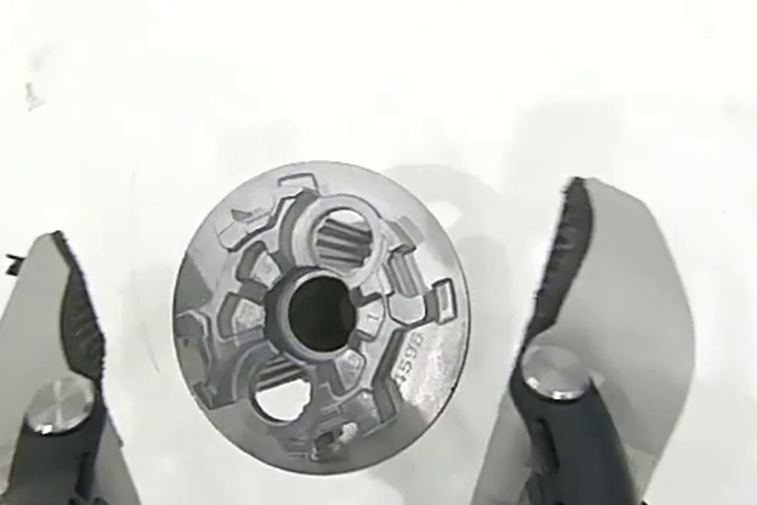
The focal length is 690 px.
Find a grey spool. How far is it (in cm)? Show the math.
Position in the image: (319, 306)
Edges: (173, 318), (468, 318)
Apparent span = 468 - 173 = 295 px
Actual span ≈ 4.8 cm
Depth = focal length · actual span / apparent span = 690 · 4.8 / 295 = 11.2 cm
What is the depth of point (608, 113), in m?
0.168
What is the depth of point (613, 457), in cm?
7.6
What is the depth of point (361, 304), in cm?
11.1
